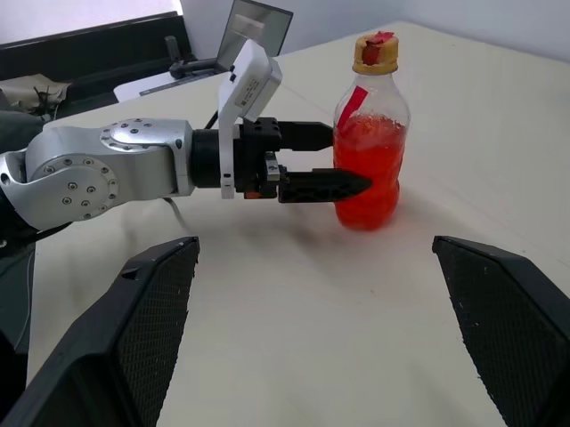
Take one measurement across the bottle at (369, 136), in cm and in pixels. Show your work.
Actual span ≈ 16.6 cm
Edges: (356, 229), (384, 32)
Apparent span = √((384 - 356)² + (229 - 32)²) = 199 px
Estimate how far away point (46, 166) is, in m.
0.23
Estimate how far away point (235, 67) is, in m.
0.25
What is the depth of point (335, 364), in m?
0.25
